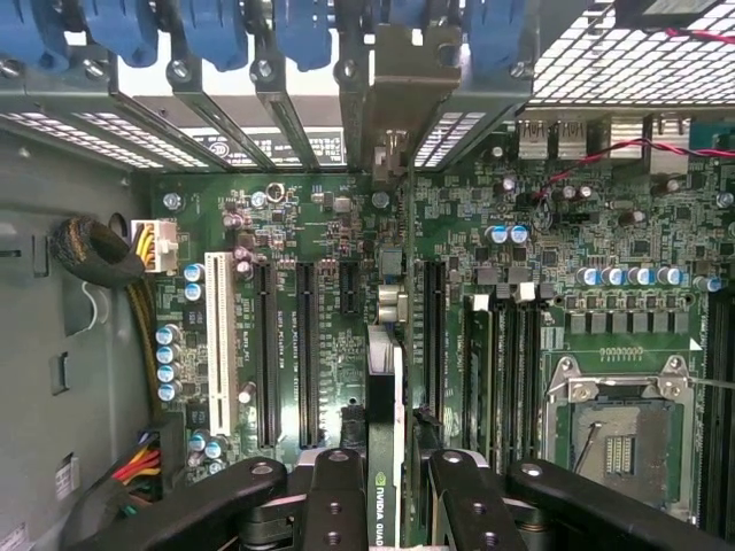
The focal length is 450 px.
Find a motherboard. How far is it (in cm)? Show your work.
Location: (532, 315)
Edges: (159, 349), (711, 327)
Apparent size = √((711 - 159)² + (349 - 327)²) = 552 px
True size ≈ 27.2 cm
Depth = focal length × true size / apparent size = 450 × 27.2 / 552 = 22.2 cm
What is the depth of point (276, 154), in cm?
18.4
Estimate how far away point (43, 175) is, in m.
0.152
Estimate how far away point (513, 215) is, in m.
0.219
